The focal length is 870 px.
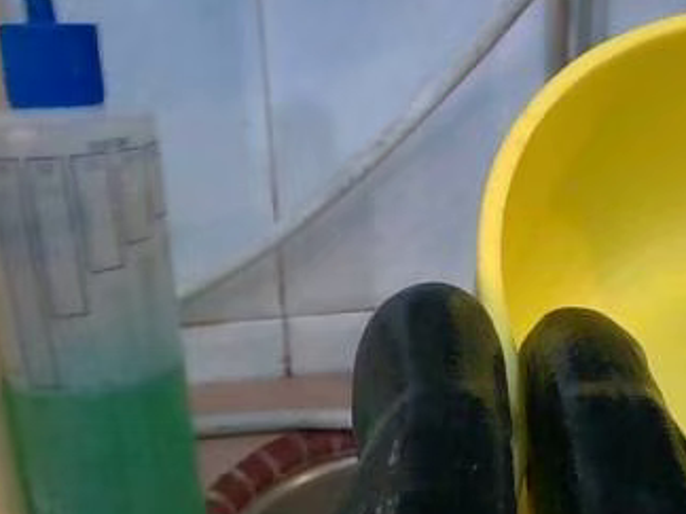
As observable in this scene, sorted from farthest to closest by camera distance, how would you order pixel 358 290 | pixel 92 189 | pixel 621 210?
pixel 358 290, pixel 92 189, pixel 621 210

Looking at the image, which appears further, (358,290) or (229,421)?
(358,290)

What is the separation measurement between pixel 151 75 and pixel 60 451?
0.725ft

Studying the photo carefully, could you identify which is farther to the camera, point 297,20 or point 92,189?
point 297,20

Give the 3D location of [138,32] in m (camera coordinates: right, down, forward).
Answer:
(-0.100, -0.111, 0.446)

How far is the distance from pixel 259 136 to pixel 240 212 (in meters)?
0.042

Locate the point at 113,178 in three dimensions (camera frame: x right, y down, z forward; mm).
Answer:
(-71, -24, 280)

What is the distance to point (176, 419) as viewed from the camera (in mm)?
316

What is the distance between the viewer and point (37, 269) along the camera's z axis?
27.8 centimetres

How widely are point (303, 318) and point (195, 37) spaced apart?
0.159m

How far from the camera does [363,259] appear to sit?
1.586ft

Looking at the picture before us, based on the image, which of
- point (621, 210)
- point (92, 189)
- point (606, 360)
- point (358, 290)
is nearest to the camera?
point (606, 360)

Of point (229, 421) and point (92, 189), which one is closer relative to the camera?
point (92, 189)

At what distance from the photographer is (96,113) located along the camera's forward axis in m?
0.284

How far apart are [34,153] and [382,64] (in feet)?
0.765

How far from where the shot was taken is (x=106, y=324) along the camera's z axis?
0.287 metres

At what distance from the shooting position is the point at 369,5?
45.6 cm

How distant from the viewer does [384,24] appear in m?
0.459

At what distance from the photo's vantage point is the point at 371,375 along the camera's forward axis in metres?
0.089

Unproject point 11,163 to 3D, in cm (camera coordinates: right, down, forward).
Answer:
(-9.9, -2.8, 27.3)

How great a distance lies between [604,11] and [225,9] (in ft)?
0.675

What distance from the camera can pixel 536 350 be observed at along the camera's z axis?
9.3cm
